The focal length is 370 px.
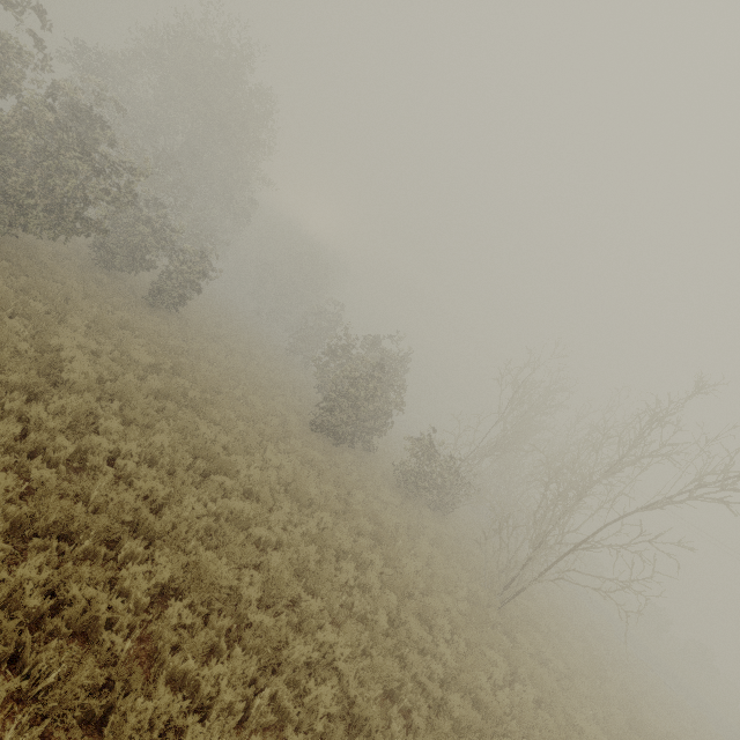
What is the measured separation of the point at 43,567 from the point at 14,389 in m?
4.22

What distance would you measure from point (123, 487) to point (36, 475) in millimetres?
1233

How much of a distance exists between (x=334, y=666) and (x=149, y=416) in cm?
707

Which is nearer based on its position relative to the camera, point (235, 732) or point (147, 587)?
point (235, 732)

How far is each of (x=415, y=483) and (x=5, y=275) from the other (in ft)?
58.7

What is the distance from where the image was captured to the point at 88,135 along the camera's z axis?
52.3ft

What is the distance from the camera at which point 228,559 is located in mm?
6941

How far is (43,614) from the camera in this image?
177 inches

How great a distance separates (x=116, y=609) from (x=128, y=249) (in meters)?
18.7

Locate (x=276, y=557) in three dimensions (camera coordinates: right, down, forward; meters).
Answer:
(-1.94, 3.91, 7.70)

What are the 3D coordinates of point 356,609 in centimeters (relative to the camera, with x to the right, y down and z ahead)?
(-30, 546, 841)

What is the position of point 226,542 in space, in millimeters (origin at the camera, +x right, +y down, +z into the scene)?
(-2758, 3312, 7090)

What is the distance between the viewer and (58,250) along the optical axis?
17578mm

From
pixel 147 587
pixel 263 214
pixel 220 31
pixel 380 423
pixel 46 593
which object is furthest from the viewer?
pixel 263 214

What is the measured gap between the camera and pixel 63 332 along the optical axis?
33.9 feet

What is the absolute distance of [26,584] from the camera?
4211 mm

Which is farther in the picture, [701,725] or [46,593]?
[701,725]

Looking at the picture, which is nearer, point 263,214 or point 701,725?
point 701,725

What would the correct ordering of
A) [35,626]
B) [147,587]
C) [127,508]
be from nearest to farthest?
[35,626]
[147,587]
[127,508]

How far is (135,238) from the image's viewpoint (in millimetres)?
17625

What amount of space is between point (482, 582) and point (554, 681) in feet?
12.5

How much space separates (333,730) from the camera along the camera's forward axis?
542cm
